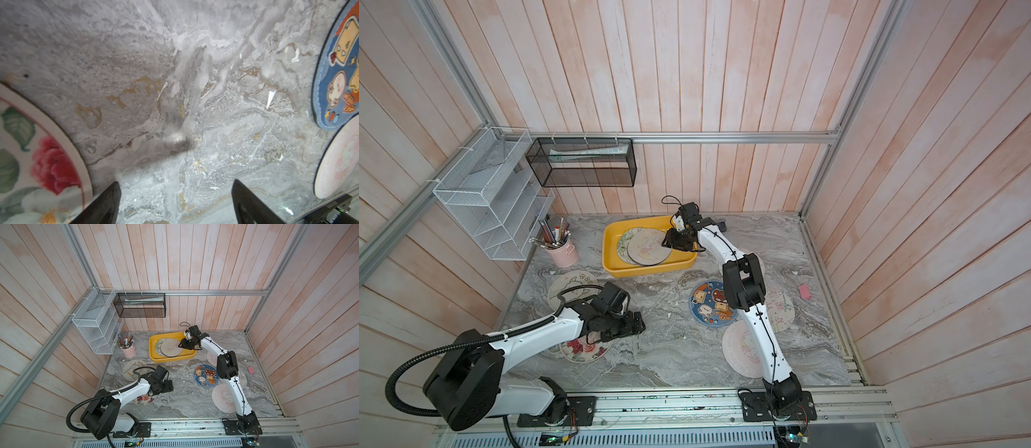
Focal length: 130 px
Prompt: Is the rose coaster at (28,165) left or right of the robot hand?
Response: Left, that's it.

Prompt: Please report the distance between the lens and the rose coaster at (28,165). Report lengths in cm. No need to be exact.
Response: Somewhere near 8 centimeters.

